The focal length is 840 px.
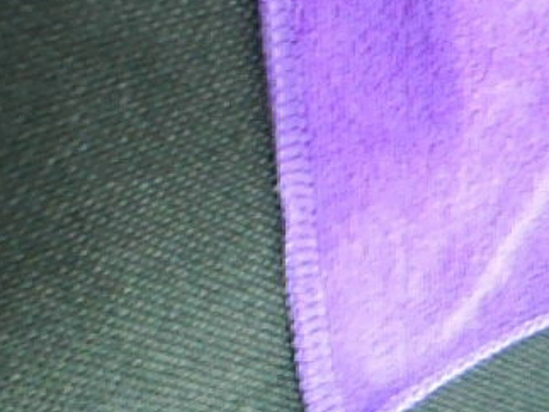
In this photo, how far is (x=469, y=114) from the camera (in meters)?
0.159

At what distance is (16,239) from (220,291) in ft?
0.118

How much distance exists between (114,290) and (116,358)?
0.037 feet

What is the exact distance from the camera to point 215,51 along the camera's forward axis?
12.6 centimetres

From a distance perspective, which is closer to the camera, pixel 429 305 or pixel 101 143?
pixel 101 143

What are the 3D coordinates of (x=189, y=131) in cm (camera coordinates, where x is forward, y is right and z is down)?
(12.9, -1.3, -1.1)

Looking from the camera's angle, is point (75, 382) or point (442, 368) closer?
point (75, 382)

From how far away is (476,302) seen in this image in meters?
0.178

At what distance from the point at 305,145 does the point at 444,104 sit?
3.1 cm

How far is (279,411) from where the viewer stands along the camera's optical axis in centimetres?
15.9

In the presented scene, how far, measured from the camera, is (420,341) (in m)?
0.174

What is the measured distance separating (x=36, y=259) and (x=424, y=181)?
0.072m

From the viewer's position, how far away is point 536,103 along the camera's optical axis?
0.547 feet

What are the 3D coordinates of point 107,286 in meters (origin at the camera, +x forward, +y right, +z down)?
(0.131, -0.025, 0.012)

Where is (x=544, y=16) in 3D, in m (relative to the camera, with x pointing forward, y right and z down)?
(0.159, 0.052, -0.037)

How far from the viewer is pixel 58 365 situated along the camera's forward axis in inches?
5.17

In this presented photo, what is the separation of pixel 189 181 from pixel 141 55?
22 millimetres

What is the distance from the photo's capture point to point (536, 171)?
0.174 m

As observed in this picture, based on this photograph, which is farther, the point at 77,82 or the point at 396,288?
the point at 396,288

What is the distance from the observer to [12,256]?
4.79 inches

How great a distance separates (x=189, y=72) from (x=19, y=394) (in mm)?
53
